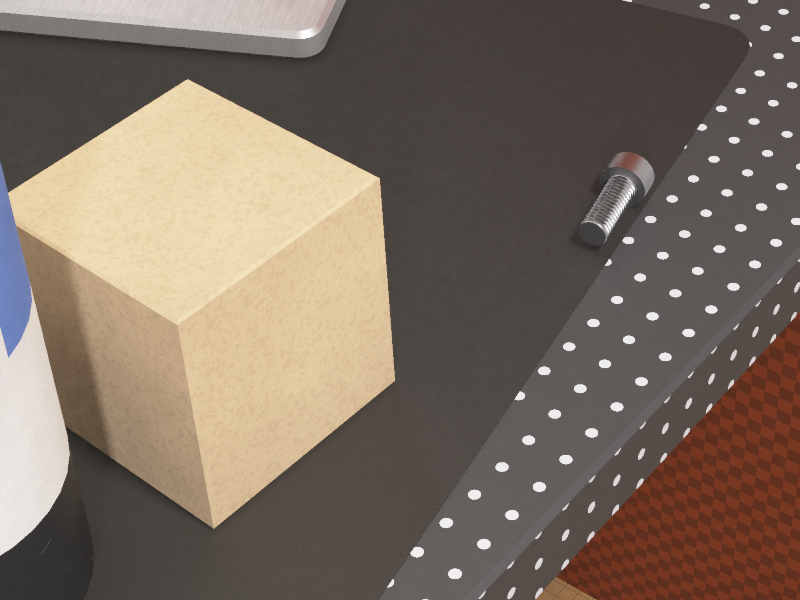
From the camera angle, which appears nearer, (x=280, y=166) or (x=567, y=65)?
(x=280, y=166)

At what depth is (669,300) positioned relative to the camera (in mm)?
571

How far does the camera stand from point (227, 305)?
1.548 feet

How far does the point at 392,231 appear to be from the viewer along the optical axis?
0.601 m

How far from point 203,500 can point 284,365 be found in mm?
42

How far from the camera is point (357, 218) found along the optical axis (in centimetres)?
49.9

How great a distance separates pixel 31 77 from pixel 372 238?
219 millimetres

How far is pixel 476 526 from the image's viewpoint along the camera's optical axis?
50.7cm

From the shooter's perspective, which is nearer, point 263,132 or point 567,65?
point 263,132

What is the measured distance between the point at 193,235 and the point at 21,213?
48 mm

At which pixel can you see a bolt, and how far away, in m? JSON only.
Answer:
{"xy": [616, 195], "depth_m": 0.590}

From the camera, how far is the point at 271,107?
65.5 centimetres

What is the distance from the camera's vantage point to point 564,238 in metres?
0.594

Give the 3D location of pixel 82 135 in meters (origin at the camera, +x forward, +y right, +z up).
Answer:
(0.649, -0.110, 0.057)

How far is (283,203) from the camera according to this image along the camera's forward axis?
0.492 m

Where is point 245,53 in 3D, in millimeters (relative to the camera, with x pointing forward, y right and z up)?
(679, -56, 89)

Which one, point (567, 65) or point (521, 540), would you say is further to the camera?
point (567, 65)

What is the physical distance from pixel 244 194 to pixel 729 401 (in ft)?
2.188
